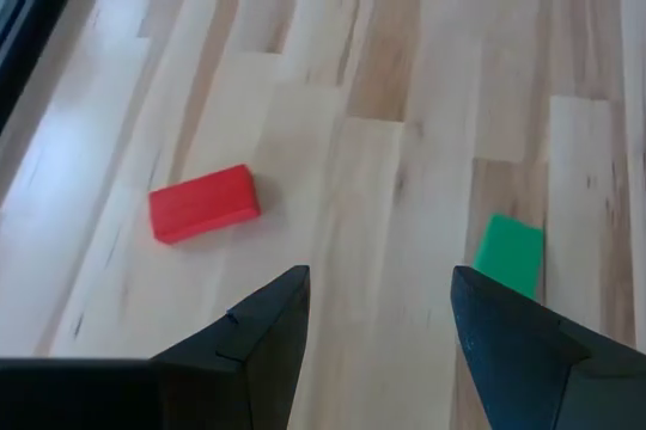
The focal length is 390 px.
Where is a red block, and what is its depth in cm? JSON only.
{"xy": [203, 204], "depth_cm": 22.3}
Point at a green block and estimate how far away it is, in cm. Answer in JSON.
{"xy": [510, 252], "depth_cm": 20.4}
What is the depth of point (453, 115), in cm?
24.4
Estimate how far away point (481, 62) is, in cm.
25.5
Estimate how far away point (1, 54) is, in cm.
27.0
